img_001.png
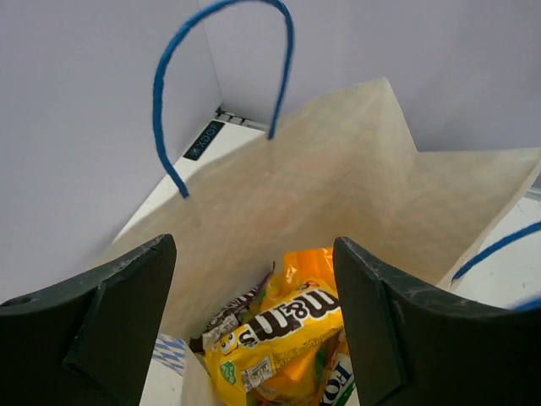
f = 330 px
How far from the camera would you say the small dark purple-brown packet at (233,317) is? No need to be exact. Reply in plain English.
Maybe 33 centimetres.
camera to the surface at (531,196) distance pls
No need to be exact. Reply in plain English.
About 51 centimetres.
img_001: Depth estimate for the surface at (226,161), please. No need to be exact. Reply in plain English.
The surface at (226,161) sits about 24 centimetres away.
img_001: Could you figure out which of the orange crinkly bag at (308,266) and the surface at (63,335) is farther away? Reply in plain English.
Probably the orange crinkly bag at (308,266).
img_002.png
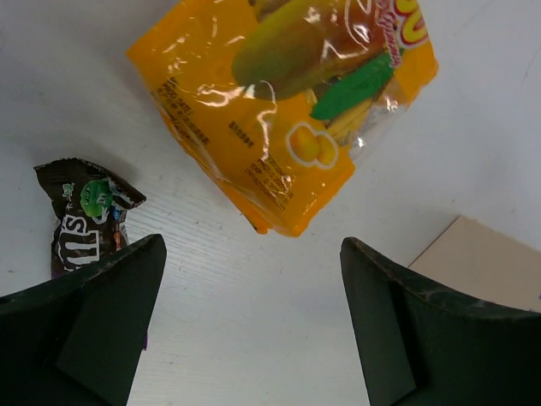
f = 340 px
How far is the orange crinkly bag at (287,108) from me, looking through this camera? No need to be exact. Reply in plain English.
Estimated at 16 centimetres.
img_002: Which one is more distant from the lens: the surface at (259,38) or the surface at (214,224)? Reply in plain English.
the surface at (214,224)
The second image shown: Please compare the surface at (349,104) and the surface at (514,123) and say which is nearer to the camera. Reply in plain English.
That would be the surface at (349,104).
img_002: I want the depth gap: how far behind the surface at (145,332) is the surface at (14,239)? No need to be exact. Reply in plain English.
Depth difference is 7 centimetres.
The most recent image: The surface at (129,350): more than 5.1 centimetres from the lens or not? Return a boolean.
True
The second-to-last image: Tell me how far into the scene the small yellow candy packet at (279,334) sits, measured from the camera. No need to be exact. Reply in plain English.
Roughly 26 centimetres from the viewpoint.
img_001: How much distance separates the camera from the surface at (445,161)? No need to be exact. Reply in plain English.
22 centimetres, roughly.
